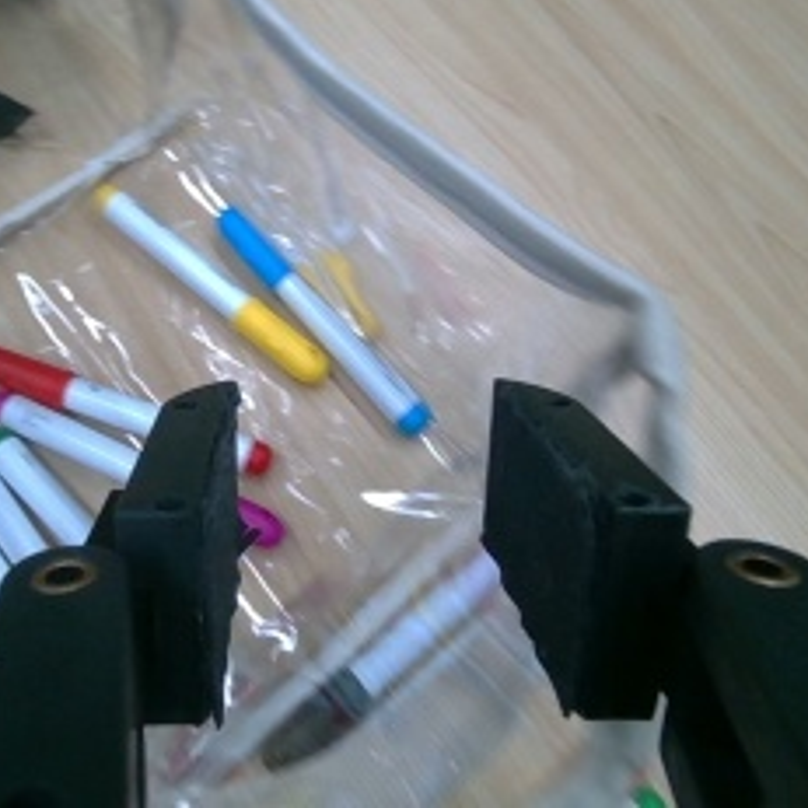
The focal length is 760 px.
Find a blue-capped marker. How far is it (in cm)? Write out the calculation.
Pixel: (397, 397)
Endpoints: (218, 215), (424, 429)
Size in the image = √((424 − 218)² + (429 − 215)²) = 297 px
True size ≈ 13.5 cm
Distance from the camera = focal length × true size ÷ size in the image = 760 × 13.5 ÷ 297 = 34.5 cm
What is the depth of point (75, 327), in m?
0.34
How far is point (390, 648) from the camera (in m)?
0.29
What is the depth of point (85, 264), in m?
0.35
